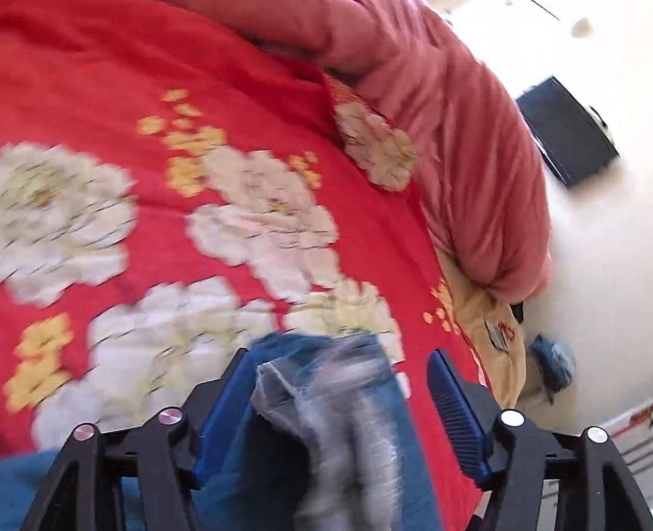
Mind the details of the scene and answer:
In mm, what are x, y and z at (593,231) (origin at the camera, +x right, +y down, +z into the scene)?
(1639, -229, 1433)

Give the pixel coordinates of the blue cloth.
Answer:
(257, 515)

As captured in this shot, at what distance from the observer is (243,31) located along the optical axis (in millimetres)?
317

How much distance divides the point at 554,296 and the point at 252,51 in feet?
6.655

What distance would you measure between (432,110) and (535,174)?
228 millimetres

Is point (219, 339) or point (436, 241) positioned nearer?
point (219, 339)

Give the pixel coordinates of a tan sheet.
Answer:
(489, 330)

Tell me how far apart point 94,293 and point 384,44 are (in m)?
0.475

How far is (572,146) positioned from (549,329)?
1.208 m

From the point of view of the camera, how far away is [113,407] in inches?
4.38

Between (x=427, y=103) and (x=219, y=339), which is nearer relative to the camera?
(x=219, y=339)

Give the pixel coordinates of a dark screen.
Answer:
[566,129]

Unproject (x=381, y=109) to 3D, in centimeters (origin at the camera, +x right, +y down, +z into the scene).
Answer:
(8.8, -25.9, 47.7)

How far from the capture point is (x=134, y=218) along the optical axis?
170 millimetres

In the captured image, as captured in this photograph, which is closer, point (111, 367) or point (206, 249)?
point (111, 367)

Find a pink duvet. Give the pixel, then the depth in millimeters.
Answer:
(442,104), 524 millimeters

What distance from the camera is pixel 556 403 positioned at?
1443 mm

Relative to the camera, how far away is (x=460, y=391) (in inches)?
3.33

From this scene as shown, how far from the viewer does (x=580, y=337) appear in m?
1.418

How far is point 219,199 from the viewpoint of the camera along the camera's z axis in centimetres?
23.4

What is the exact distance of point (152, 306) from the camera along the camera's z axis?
0.508 ft

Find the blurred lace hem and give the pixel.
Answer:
(350, 464)
